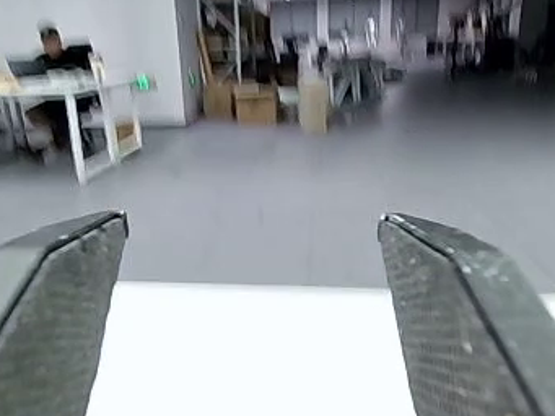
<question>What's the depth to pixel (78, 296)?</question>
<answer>roughly 80 millimetres</answer>
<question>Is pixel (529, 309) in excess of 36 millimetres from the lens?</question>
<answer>yes</answer>
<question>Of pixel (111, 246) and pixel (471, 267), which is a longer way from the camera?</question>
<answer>pixel (111, 246)</answer>
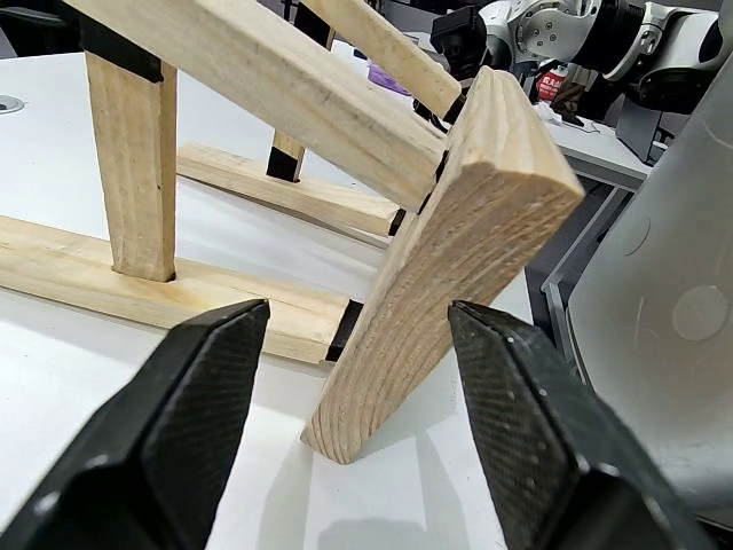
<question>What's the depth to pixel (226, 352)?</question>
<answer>roughly 76 millimetres</answer>
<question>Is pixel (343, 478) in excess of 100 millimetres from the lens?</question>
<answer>yes</answer>
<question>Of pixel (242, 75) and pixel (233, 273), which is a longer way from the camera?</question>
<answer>pixel (233, 273)</answer>
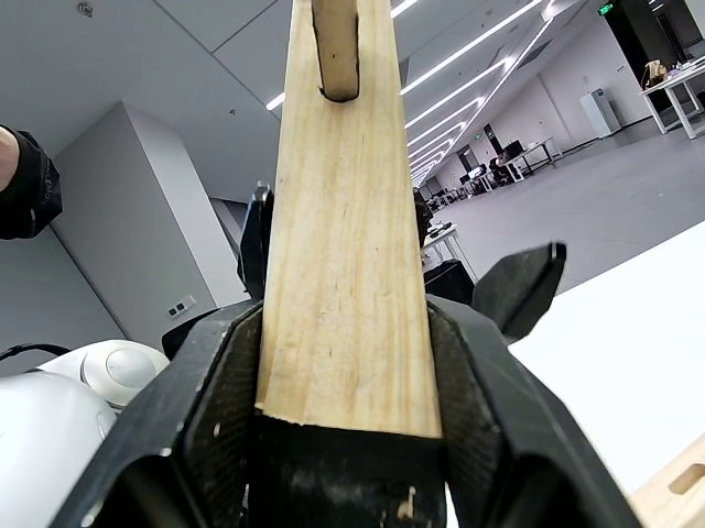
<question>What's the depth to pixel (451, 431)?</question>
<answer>roughly 68 millimetres</answer>
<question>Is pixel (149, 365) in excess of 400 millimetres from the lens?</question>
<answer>no</answer>
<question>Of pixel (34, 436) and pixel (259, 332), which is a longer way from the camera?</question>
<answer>pixel (34, 436)</answer>
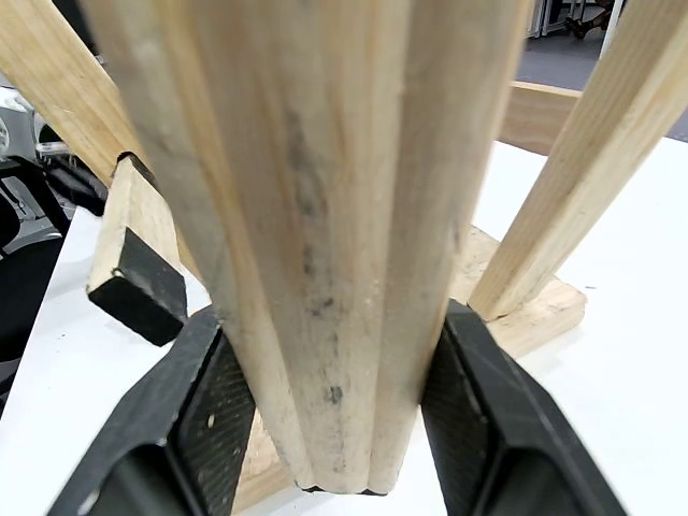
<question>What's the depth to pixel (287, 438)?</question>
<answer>roughly 88 millimetres</answer>
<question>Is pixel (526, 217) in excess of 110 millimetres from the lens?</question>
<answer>yes</answer>
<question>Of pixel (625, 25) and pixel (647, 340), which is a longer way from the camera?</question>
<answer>pixel (647, 340)</answer>
